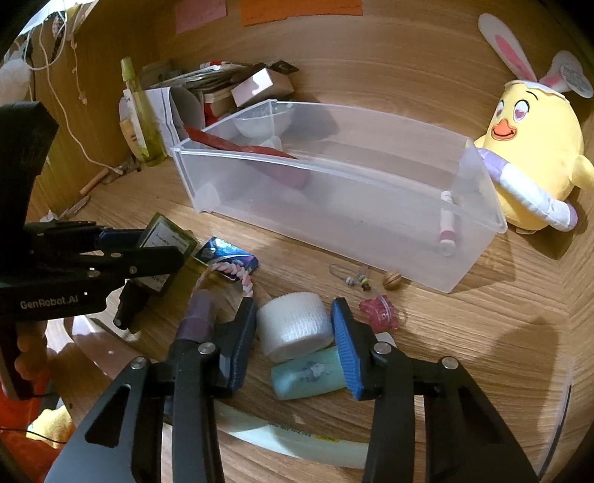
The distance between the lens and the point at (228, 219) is 22.2 centimetres.
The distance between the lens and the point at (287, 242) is 19.4 centimetres.
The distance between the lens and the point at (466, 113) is 23.0 centimetres.
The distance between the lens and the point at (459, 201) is 19.0 centimetres.
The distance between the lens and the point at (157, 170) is 33.3 centimetres.
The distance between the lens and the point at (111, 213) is 26.1 centimetres.
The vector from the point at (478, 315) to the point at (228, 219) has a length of 23.8 centimetres.
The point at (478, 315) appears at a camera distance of 12.9 centimetres.
